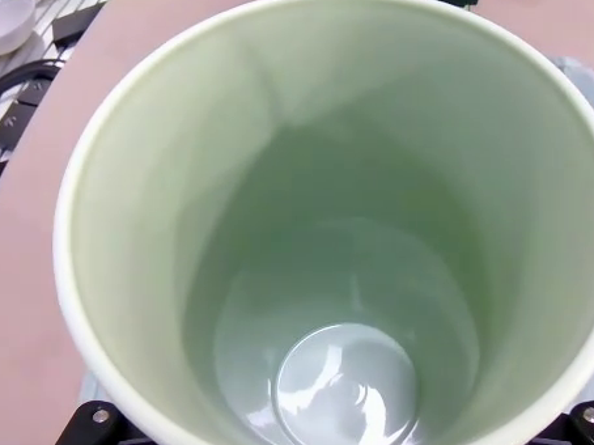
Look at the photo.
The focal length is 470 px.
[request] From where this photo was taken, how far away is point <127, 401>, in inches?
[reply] I'd estimate 2.5 inches.
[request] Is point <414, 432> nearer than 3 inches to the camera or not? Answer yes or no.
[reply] No
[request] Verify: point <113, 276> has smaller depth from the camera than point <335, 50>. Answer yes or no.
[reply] Yes
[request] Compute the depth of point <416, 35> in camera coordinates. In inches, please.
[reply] Roughly 4.2 inches.
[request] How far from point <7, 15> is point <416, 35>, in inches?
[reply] Roughly 27.7 inches.
